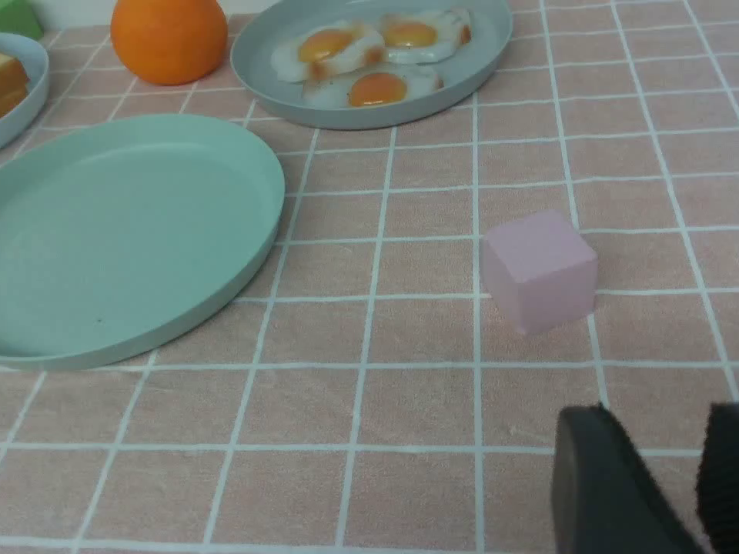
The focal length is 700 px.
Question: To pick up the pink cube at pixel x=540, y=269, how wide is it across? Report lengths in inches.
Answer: approximately 2.0 inches

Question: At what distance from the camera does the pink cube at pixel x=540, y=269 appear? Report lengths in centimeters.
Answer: approximately 27.2 centimeters

